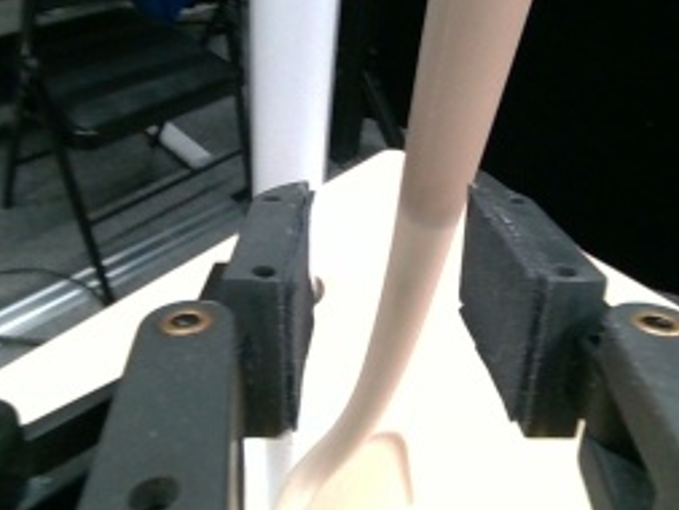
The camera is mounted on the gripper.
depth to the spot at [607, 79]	1.3 m.
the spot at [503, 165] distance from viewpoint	1.6 m.
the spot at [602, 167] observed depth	1.4 m.
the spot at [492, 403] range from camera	0.4 m.
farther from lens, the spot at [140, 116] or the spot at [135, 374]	The spot at [140, 116].
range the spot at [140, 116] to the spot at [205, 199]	0.5 m.
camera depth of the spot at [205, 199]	1.6 m.
